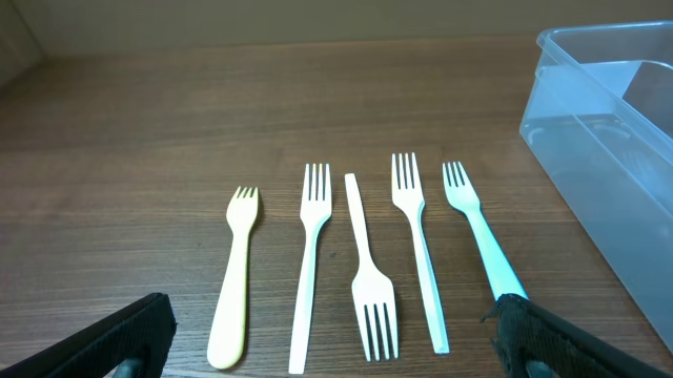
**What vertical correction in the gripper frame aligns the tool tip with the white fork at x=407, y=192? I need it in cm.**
Down 6.3 centimetres

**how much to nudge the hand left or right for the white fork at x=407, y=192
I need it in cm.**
Right 6.2 centimetres

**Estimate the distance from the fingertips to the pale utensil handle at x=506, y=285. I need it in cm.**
18.3 centimetres

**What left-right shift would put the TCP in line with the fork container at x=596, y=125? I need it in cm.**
Right 18.6 centimetres

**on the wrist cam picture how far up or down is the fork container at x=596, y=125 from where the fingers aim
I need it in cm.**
Up 0.8 centimetres

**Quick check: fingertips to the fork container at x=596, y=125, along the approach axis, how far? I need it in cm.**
16.7 centimetres

